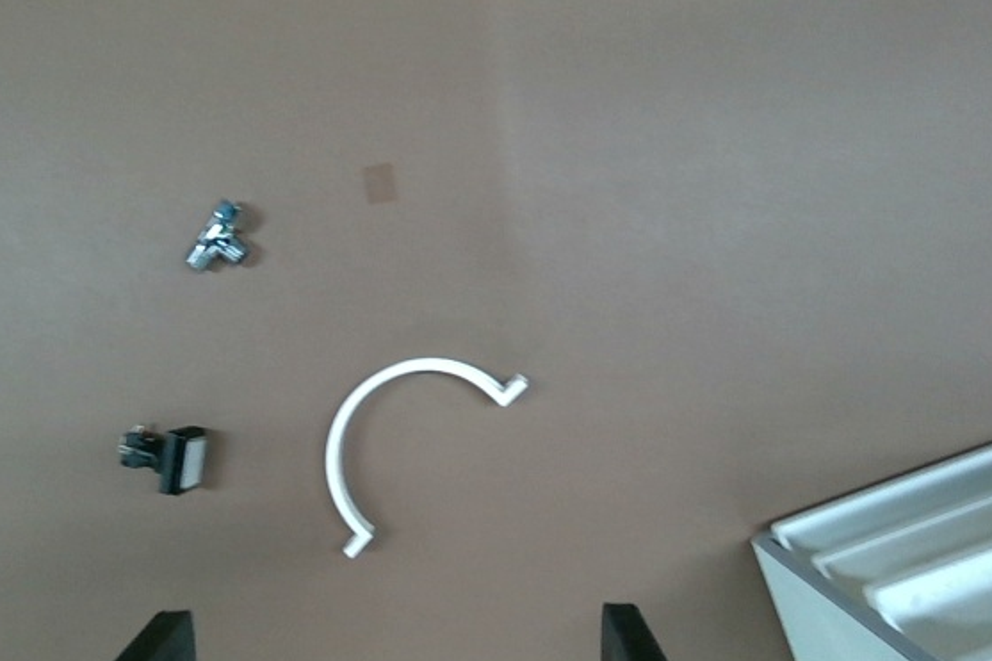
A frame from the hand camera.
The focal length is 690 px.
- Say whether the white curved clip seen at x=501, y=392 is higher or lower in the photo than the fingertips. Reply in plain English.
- In the photo, the white curved clip seen at x=501, y=392 appears higher than the fingertips.
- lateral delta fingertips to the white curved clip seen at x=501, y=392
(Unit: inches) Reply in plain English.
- The side-to-side move that centers the gripper on the white curved clip seen at x=501, y=392 is 2.1 inches right.
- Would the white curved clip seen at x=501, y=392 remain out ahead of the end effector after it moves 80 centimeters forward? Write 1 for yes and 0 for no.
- 0
